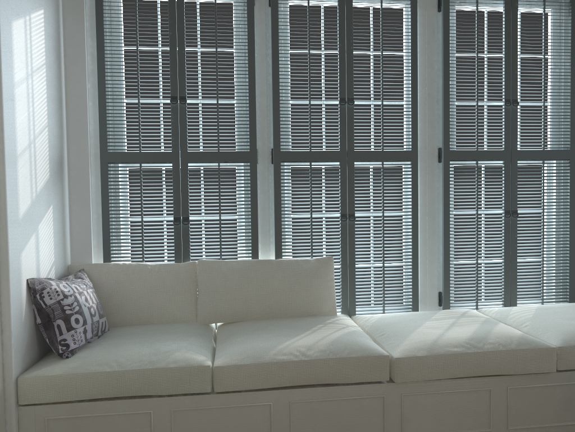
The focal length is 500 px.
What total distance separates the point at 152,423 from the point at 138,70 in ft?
5.93

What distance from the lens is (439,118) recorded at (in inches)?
119

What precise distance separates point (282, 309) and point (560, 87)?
2.22 metres

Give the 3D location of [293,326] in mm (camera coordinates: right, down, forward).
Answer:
(33, 569, 2567)

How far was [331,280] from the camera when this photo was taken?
282 centimetres

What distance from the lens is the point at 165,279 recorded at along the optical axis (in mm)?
2700

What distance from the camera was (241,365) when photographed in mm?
2117

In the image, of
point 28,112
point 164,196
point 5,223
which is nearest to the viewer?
point 5,223

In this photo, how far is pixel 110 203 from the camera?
2749 mm

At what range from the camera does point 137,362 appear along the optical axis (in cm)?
211

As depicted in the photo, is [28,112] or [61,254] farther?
[61,254]

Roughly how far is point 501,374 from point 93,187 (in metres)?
2.30

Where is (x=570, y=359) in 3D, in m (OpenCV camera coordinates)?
(1.31, 0.66, 2.30)

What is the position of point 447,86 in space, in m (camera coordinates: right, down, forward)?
(0.95, -0.77, 2.96)

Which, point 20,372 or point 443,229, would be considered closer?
point 20,372

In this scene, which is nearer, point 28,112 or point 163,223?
point 28,112

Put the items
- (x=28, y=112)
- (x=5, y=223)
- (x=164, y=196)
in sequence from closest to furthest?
(x=5, y=223), (x=28, y=112), (x=164, y=196)

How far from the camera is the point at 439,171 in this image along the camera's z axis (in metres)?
3.04

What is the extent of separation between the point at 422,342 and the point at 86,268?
1780 mm

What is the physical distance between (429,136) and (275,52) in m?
1.05

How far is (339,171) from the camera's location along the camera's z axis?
2.91 m

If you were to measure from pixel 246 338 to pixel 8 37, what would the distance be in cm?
165

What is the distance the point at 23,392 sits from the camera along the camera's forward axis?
2.00 m
